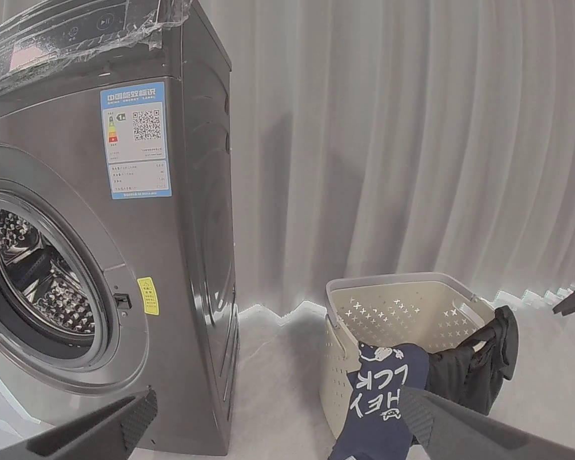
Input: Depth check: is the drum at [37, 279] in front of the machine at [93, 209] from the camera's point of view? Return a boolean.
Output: False
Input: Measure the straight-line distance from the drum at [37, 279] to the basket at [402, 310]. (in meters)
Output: 0.984 m.
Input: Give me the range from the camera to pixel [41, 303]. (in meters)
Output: 0.448 m.
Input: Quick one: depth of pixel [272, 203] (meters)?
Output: 0.849 m.
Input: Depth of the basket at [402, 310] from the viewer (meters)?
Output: 0.663 m.
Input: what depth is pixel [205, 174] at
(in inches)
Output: 13.8 in.
